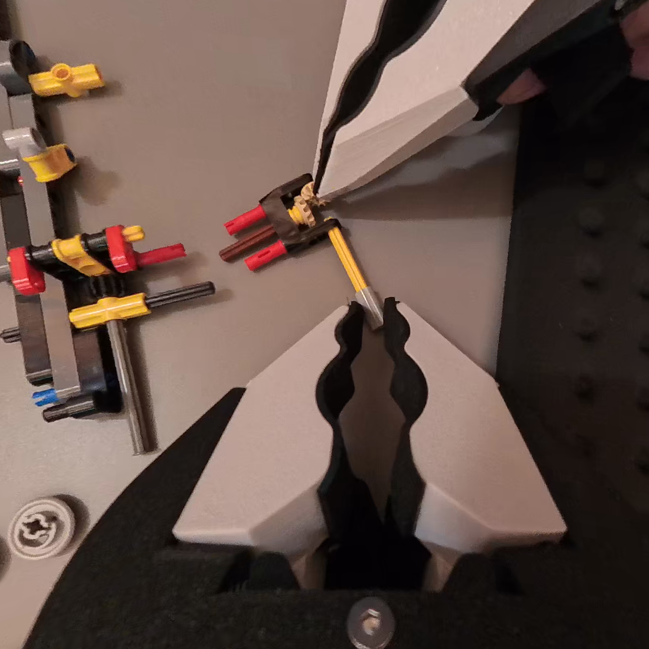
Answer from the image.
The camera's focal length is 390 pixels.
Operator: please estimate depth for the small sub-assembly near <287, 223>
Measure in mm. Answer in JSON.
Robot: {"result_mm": 156}
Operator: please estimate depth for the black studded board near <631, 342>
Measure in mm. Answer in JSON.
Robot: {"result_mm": 130}
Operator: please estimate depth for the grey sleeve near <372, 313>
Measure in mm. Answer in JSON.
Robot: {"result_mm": 150}
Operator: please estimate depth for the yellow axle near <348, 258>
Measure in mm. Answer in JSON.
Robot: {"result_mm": 153}
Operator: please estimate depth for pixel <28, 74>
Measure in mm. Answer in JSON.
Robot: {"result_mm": 173}
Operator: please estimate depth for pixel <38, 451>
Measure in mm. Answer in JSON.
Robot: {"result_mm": 144}
